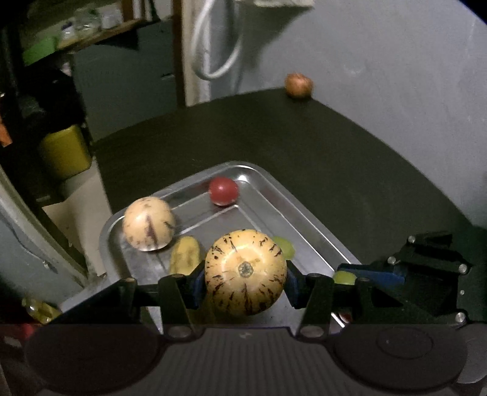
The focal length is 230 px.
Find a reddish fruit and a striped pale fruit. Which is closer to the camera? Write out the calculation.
Reddish fruit: pixel (224, 190), depth ~ 23.3 cm
Striped pale fruit: pixel (246, 267), depth ~ 12.6 cm
Compare the depths: 12.6 < 23.3
Answer: striped pale fruit
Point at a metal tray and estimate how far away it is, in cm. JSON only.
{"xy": [266, 206], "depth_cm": 25.5}
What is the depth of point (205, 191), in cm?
26.0
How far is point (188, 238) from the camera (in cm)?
19.2
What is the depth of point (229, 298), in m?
0.123
